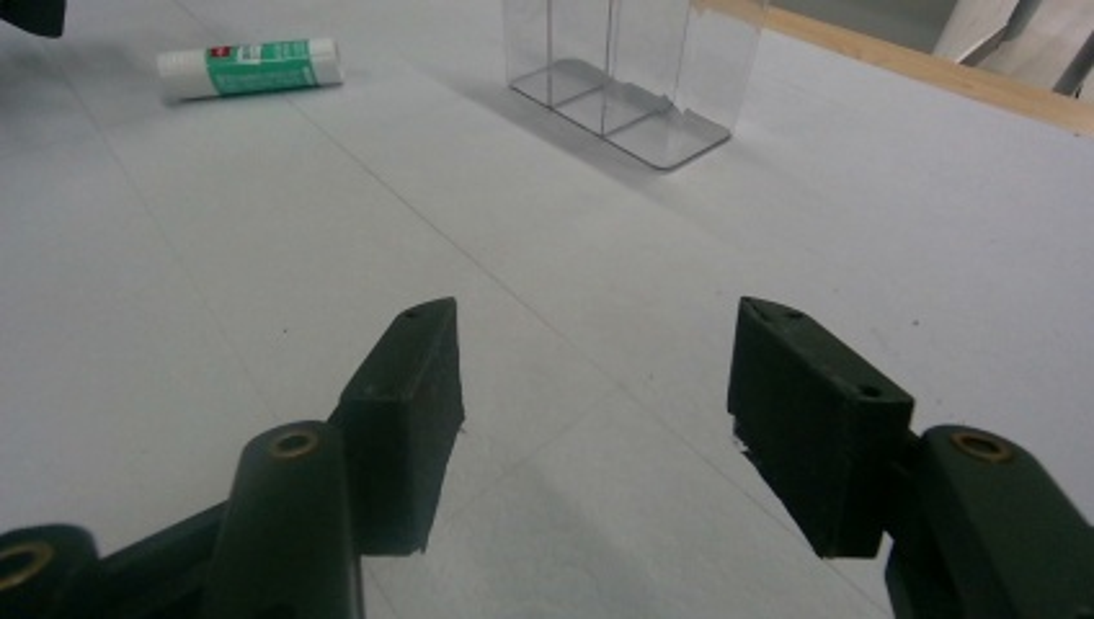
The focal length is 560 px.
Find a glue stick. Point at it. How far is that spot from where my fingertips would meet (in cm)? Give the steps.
Where the fingertips would meet: pixel (590, 341), depth ≈ 11.2 cm
Glue stick: pixel (230, 70), depth ≈ 31.4 cm
Ahead = object depth - fingertip depth = 31.4 - 11.2 = 20.2 cm
Right of the fingertips ≈ -18.6 cm
Down from the fingertips ≈ -14.1 cm
Total distance = sqrt(ahead^2 + right^2 + down^2) = sqrt(20.2^2 + (-18.6)^2 + (-14.1)^2) = 30.9 cm
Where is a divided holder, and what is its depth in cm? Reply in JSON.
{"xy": [636, 65], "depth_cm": 25.2}
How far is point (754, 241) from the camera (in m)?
0.238
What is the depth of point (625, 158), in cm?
28.2
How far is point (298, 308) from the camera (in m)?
0.213
